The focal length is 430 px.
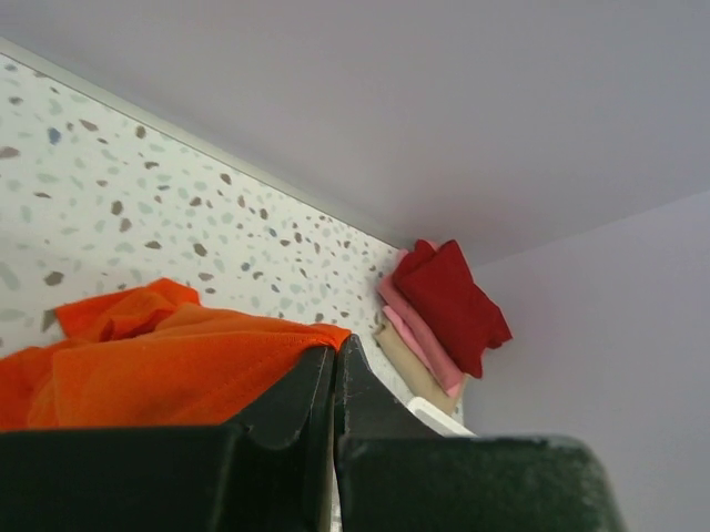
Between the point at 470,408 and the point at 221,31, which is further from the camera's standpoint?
the point at 470,408

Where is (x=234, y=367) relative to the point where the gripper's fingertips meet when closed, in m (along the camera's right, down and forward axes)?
(-0.041, 0.014, 0.020)

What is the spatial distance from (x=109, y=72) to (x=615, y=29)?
62.0cm

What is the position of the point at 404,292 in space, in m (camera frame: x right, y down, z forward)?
(0.075, 0.040, 0.771)

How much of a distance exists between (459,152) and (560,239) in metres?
0.387

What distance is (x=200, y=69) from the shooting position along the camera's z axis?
54.5 centimetres

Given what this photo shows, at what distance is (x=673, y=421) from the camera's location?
2.275 feet

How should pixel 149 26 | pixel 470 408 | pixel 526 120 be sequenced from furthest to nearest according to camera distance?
pixel 470 408
pixel 526 120
pixel 149 26

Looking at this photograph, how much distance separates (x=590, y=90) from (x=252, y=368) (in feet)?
1.985

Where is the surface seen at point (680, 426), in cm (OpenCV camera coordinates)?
(51.1, 25.1, 68.5)

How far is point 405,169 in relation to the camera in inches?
28.51

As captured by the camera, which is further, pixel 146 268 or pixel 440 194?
pixel 440 194

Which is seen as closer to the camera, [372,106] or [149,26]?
[149,26]

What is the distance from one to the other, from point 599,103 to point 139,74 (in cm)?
61.9

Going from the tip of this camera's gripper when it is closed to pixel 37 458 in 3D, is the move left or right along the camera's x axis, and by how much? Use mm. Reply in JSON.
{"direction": "left", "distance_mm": 16}

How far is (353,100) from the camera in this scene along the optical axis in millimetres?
591

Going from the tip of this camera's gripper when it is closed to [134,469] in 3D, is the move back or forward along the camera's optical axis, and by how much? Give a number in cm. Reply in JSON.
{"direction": "back", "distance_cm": 11.7}

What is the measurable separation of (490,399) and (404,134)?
1.968ft

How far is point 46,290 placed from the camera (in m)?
0.454

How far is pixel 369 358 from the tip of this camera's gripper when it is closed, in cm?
62.9

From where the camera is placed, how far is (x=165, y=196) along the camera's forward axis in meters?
0.579

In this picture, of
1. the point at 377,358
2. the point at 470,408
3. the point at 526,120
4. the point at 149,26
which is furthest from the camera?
the point at 470,408

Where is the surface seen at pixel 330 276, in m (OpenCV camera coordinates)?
(-0.056, 0.012, 0.750)

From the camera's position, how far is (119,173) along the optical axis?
1.779ft

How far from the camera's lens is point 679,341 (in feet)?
2.366

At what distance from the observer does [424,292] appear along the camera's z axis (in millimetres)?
766

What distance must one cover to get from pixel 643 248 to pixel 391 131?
541 mm
